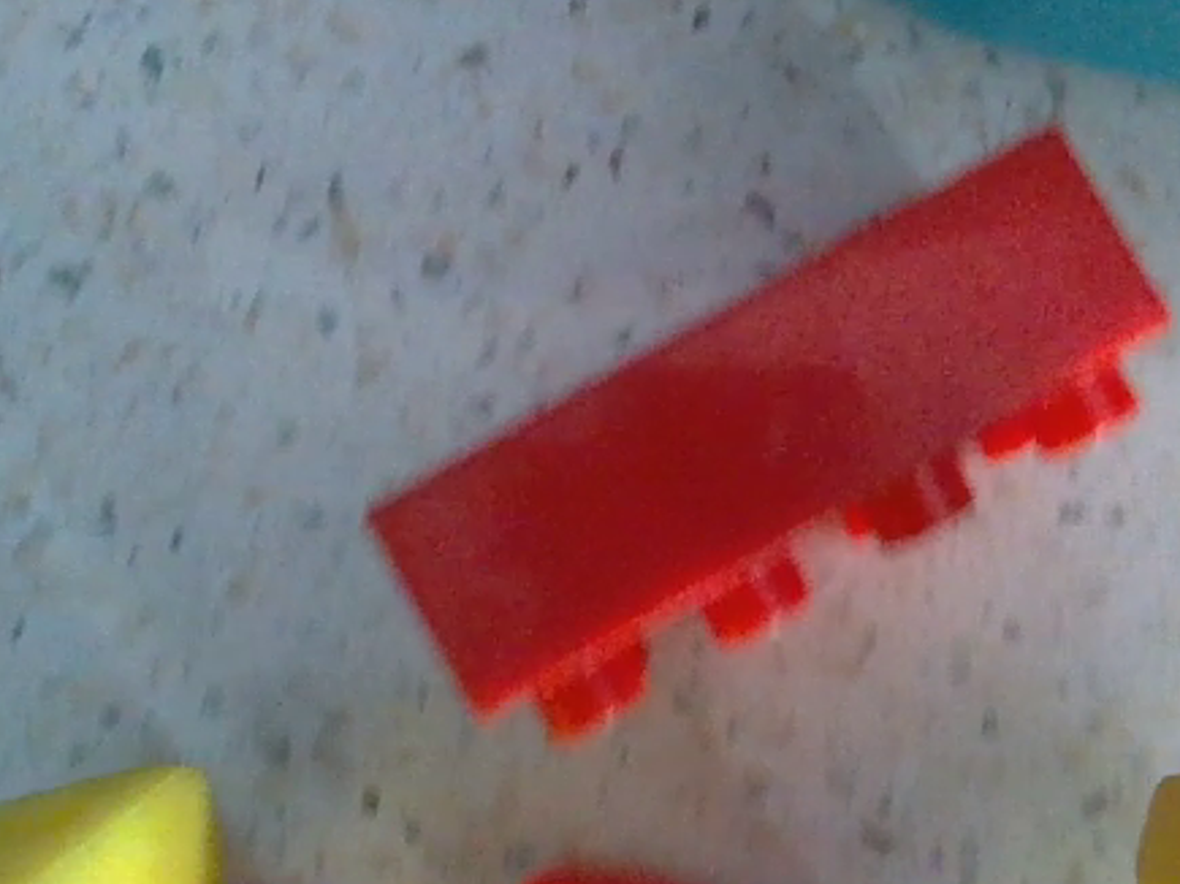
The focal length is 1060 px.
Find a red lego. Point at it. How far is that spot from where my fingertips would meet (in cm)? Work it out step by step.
Where the fingertips would meet: pixel (676, 828), depth ≈ 9.3 cm
Red lego: pixel (967, 321), depth ≈ 8.3 cm
Forward = object depth - fingertip depth = 8.3 - 9.3 = -1.0 cm
Right of the fingertips ≈ 2.3 cm
Down from the fingertips ≈ -4.4 cm
Straight-line distance = √(forward² + right² + down²) = √((-1.0)² + 2.3² + (-4.4)²) = 5.1 cm
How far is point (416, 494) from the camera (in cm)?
8.3
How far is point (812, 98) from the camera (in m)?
0.116
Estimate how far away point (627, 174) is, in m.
0.116
